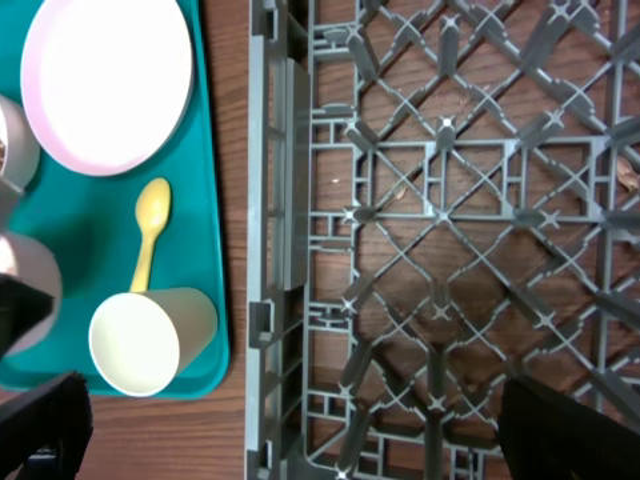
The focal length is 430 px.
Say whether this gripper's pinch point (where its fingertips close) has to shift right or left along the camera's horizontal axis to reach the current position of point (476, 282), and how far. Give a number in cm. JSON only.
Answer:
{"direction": "right", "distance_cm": 12.0}

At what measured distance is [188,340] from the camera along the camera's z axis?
0.31 m

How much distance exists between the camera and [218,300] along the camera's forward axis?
37.5 cm

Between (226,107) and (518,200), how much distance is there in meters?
0.24

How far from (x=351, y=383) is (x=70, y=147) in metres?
0.34

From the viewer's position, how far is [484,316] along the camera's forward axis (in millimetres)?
322

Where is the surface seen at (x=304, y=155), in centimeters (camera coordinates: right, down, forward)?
(-1.2, -6.3, 32.5)

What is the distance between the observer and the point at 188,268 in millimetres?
383

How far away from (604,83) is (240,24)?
0.899ft

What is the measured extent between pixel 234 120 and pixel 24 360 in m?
0.34

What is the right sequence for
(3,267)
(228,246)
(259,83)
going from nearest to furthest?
(259,83) → (3,267) → (228,246)

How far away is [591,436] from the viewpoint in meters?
0.07

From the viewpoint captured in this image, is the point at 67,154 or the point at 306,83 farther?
the point at 67,154

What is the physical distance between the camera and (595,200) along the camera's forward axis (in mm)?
297

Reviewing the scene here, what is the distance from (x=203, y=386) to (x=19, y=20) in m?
0.41

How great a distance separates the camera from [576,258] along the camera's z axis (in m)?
0.29

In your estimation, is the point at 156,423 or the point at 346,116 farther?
the point at 156,423

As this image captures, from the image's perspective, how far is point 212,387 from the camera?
1.225 feet

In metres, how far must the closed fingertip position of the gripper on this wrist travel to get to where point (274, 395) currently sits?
0.21

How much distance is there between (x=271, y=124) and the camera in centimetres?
28.6

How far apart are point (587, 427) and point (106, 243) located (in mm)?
417

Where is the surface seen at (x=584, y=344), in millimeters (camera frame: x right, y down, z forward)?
(181, 72, 307)

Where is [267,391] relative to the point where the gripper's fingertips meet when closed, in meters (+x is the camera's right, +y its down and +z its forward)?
(-0.029, 0.065, 0.187)

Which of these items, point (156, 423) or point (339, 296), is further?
point (156, 423)

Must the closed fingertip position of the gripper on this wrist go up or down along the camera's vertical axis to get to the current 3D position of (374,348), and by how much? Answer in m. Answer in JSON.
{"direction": "down", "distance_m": 0.050}

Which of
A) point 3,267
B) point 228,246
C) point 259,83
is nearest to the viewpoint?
point 259,83

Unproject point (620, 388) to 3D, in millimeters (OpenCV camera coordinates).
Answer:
(181, 90, 270)
